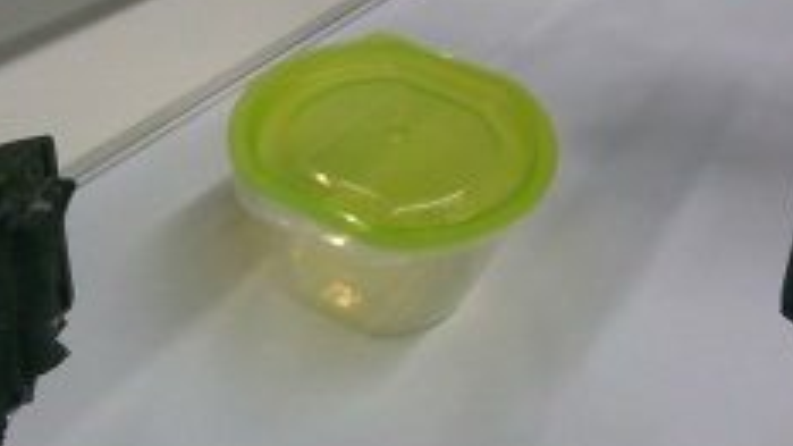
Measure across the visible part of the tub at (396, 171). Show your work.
True span: about 10.0 cm
Edges: (287, 276), (460, 61)
Span in pixels = sqrt((460 - 287)^2 + (276 - 61)^2) = 276 px
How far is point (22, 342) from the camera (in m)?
0.08
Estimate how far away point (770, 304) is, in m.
0.27
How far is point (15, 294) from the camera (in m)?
0.08
